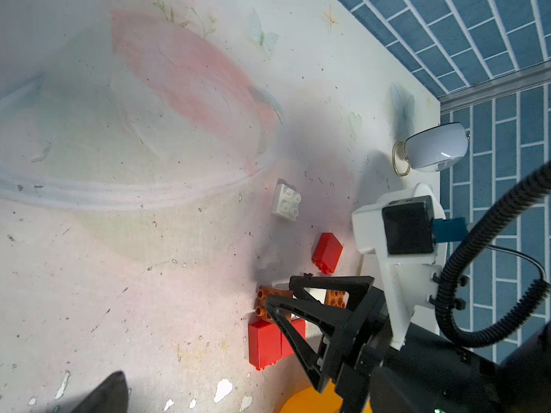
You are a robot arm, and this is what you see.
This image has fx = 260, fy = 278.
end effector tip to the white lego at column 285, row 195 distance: 0.234 meters
